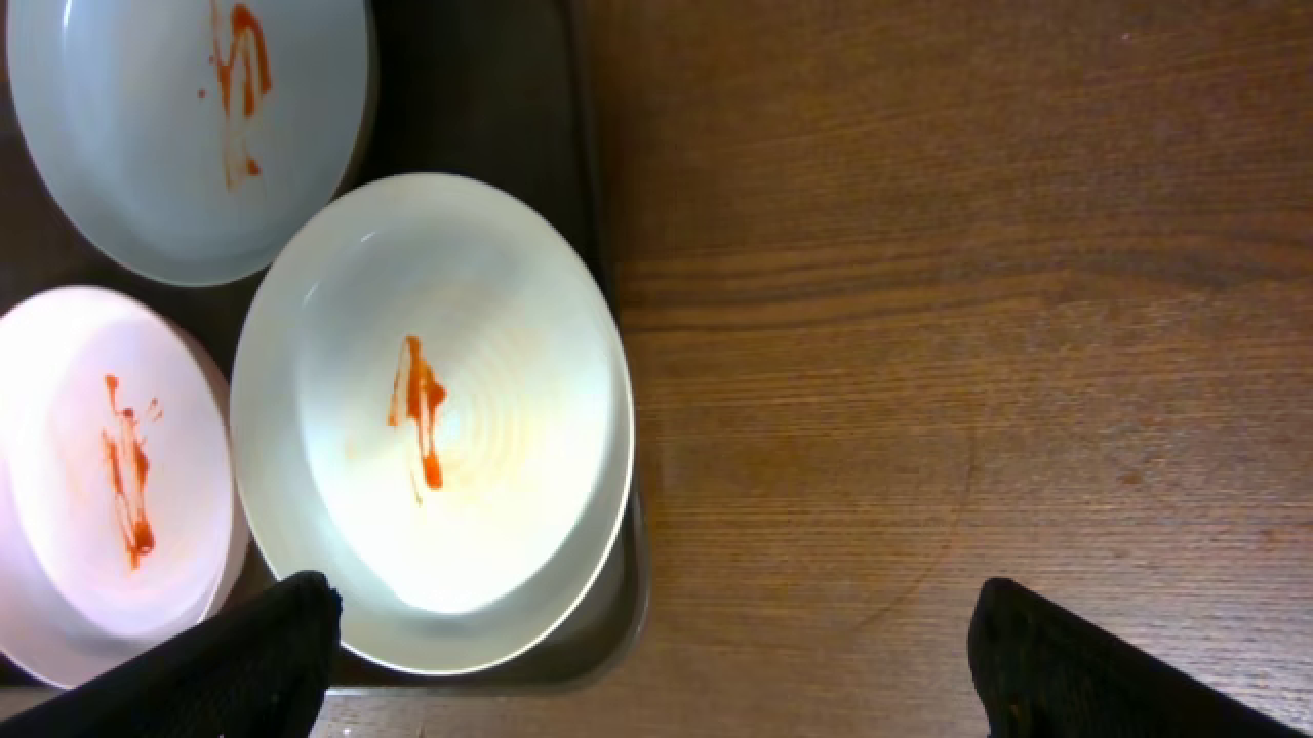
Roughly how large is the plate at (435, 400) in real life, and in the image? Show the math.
Actual size ≈ 18.5 cm
Edges: (432, 175), (432, 673)
Size in the image = 673 − 175 = 498 px
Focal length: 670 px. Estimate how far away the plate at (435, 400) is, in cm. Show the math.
Distance = focal length × actual size ÷ size in the image = 670 × 18.5 ÷ 498 = 24.9 cm
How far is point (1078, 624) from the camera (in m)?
0.076
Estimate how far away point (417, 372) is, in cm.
26.7
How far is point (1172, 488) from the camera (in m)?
0.206
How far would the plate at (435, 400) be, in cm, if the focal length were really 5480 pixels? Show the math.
Distance = focal length × actual size ÷ size in the image = 5480 × 18.5 ÷ 498 = 203.6 cm
